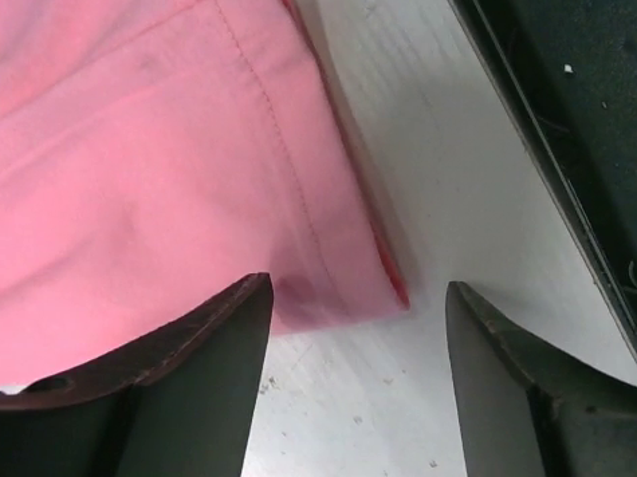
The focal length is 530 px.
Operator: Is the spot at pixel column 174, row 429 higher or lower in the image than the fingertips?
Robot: Lower
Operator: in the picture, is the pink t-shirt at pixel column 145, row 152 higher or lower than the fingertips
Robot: Higher
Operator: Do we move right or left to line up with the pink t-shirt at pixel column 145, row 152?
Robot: Left
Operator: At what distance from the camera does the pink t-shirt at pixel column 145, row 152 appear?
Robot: Around 16.6 cm
